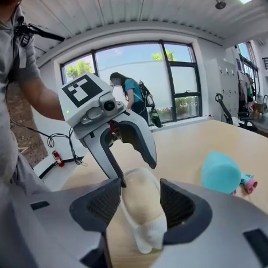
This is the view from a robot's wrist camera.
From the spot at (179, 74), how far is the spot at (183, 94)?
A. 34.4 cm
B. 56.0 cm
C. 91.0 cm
B
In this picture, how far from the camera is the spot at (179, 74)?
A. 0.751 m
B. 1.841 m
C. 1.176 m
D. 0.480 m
B
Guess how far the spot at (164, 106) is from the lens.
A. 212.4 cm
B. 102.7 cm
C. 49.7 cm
A
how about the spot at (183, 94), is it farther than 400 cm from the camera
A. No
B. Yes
A
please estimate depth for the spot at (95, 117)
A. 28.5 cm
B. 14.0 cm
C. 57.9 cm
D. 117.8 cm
B
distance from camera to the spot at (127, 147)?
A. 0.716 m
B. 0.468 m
B
